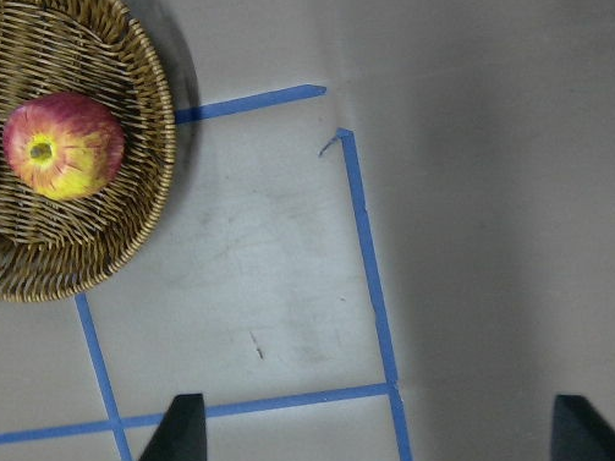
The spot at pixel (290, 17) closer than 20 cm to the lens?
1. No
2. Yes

1

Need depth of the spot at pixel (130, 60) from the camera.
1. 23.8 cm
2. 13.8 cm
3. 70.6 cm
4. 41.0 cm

4

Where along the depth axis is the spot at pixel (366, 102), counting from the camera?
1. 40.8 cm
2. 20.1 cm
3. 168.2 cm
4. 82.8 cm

1

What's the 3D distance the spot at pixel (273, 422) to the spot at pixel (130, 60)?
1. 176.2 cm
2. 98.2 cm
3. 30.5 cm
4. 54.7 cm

3

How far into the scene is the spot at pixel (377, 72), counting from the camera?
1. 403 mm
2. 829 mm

1

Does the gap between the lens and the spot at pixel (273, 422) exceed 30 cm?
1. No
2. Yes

2

